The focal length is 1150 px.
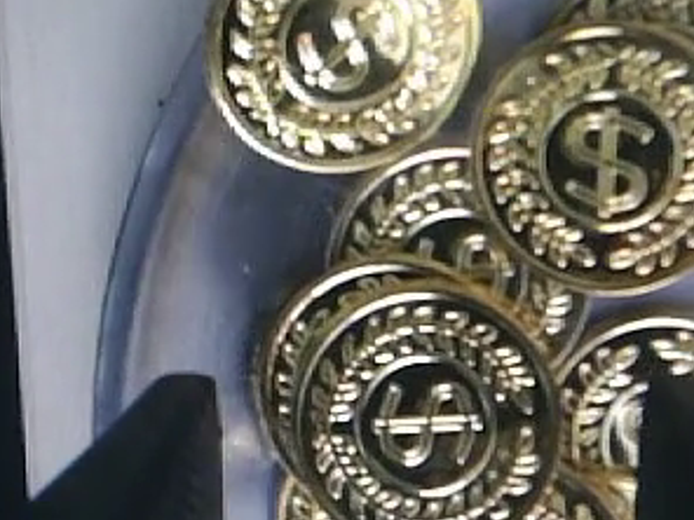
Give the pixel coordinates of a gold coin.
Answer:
(432,415)

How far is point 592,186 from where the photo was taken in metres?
0.14

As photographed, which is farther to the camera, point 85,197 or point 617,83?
point 85,197

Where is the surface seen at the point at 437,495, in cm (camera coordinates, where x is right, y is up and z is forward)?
(1.2, -3.0, 15.0)

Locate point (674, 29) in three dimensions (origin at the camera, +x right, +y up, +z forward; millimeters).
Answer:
(40, 28, 137)

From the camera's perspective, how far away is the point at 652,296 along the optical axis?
5.83 inches

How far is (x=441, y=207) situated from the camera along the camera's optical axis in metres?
0.15

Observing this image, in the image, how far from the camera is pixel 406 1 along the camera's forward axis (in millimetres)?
139

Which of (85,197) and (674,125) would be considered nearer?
(674,125)

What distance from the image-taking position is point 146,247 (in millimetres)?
147

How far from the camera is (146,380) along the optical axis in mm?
151

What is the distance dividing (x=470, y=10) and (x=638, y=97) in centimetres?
2.3

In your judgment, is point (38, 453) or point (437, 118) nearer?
point (437, 118)

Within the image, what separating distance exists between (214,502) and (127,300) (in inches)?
1.51

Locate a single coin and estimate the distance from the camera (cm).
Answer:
(348, 38), 13.9 cm

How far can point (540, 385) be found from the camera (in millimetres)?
147

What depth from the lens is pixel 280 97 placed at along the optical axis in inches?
5.55

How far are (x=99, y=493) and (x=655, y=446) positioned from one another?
0.165 feet

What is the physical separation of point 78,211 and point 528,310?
0.06 meters
